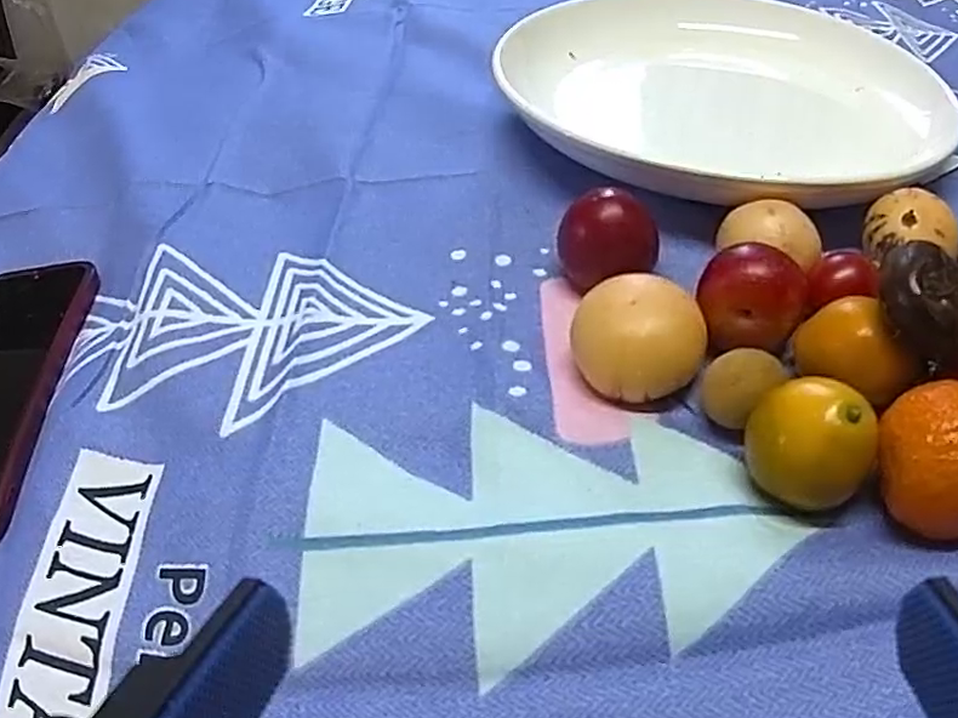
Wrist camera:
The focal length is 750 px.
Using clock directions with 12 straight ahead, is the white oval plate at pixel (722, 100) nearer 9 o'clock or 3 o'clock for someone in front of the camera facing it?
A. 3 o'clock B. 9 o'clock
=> B. 9 o'clock
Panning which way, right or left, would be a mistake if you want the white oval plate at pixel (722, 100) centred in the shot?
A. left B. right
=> A. left
